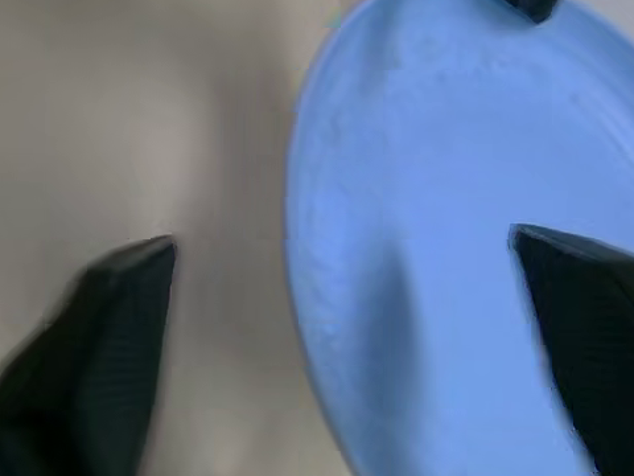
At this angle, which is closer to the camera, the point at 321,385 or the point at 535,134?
the point at 321,385

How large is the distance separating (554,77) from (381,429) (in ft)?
0.481

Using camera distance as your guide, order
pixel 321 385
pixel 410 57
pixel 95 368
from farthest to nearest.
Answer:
pixel 410 57
pixel 321 385
pixel 95 368

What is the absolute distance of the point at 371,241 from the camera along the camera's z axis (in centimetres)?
13.2

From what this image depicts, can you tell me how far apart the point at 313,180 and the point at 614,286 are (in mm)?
66

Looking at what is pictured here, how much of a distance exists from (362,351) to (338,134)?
5.3cm

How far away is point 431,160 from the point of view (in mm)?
153

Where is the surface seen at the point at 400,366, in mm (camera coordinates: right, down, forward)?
(20, 31, 128)

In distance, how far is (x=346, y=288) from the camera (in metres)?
0.122

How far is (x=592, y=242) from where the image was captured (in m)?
0.089

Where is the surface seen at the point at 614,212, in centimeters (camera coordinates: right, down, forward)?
(10.6, -0.9, 19.1)

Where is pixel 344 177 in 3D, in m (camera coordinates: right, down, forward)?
(0.007, -0.015, 0.131)

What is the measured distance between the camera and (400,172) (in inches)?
5.72

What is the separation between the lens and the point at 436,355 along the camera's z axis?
13.4 cm

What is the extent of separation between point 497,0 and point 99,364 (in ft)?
0.585

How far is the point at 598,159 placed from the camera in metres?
0.192

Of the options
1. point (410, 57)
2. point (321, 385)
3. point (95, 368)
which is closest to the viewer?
point (95, 368)

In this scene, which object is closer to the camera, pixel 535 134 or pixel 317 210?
pixel 317 210

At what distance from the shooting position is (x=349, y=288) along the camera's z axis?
12.2cm

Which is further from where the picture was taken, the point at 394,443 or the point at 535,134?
the point at 535,134

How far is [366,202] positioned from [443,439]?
0.061m

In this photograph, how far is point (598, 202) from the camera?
0.189 metres
